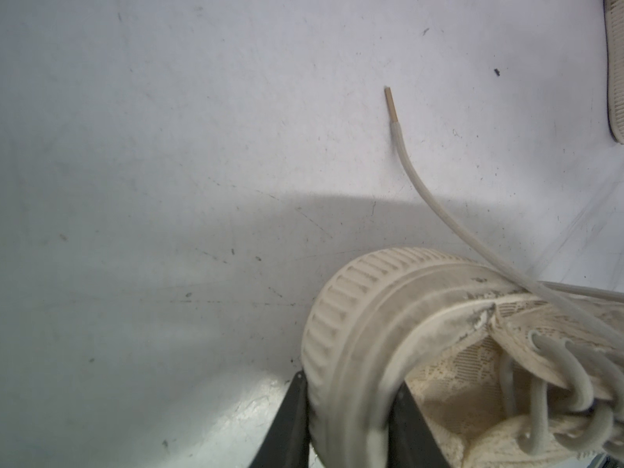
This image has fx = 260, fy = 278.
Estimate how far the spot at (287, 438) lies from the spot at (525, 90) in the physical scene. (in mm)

Close to 287mm.

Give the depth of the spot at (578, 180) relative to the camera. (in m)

Roughly 0.267m.

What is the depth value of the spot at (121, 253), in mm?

92mm, roughly.

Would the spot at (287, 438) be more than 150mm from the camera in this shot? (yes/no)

no

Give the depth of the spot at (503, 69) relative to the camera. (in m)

Close to 0.190m.

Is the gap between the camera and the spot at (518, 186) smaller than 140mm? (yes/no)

no

